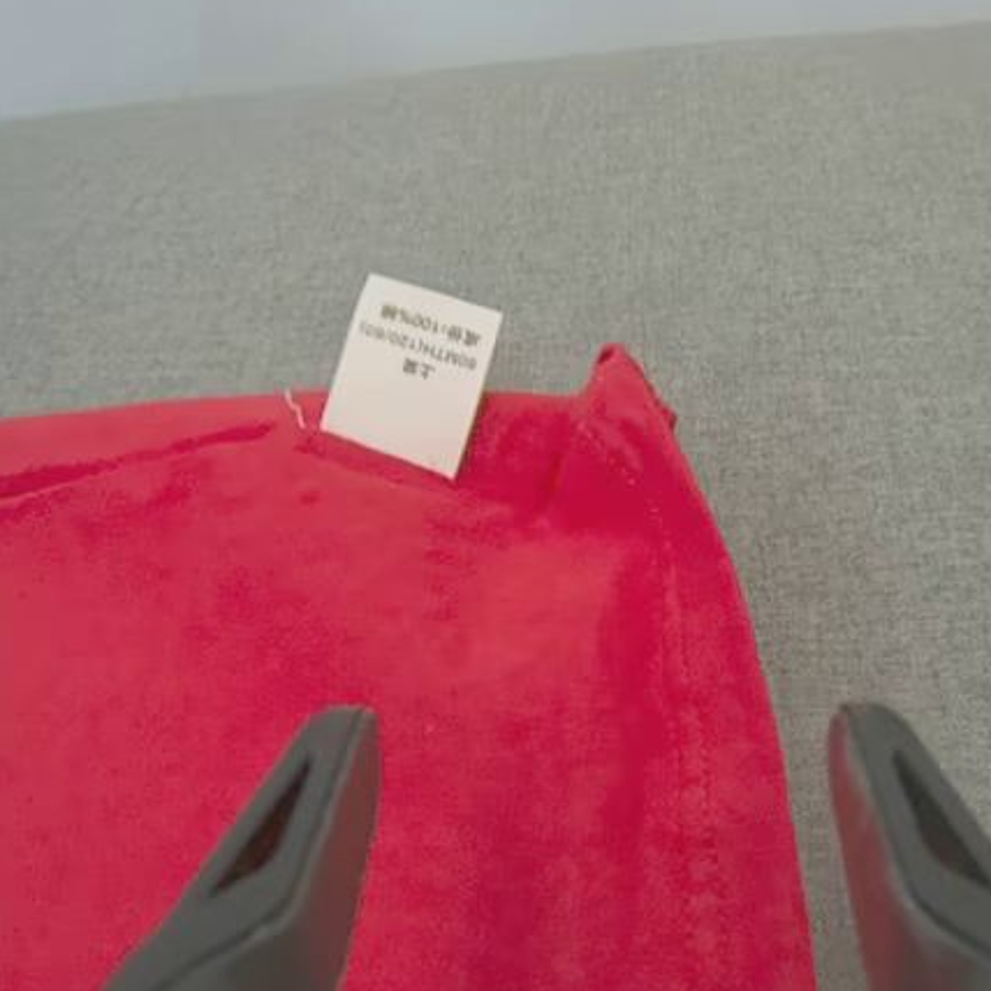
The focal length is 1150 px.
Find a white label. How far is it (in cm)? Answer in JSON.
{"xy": [401, 408], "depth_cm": 20.0}
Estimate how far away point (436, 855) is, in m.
0.17
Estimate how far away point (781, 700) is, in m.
0.18
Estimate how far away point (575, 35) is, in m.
0.50
